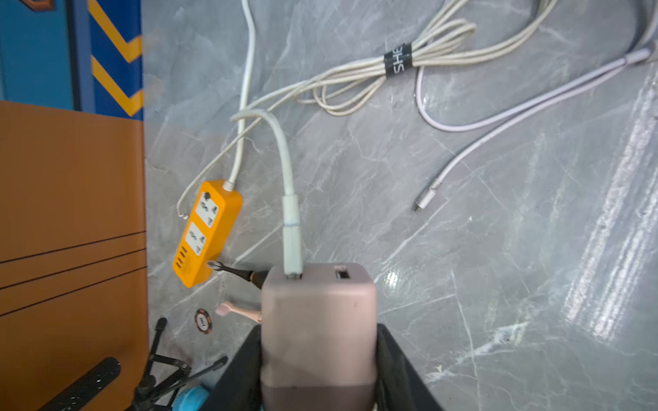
<question>the spot at (160, 169) vs the spot at (600, 82), which is further away</question>
<answer>I'd go with the spot at (160, 169).</answer>
<question>For the spot at (580, 81) and the spot at (307, 343), whose distance to the camera is larger?</question>
<answer>The spot at (580, 81).</answer>
<question>Judge whether the spot at (594, 191) lies more than 100 millimeters away from the camera. (yes/no)</question>
<answer>yes</answer>
<question>Tell me whether the spot at (501, 175) is closer to the camera than the spot at (213, 10). (yes/no)</question>
<answer>yes</answer>
<question>distance from the spot at (580, 81) to the spot at (307, 343)?</question>
<answer>227 millimeters</answer>
<question>Please compute the straight-line distance between the spot at (600, 82) and the spot at (501, 175).</question>
<answer>roughly 75 millimeters</answer>
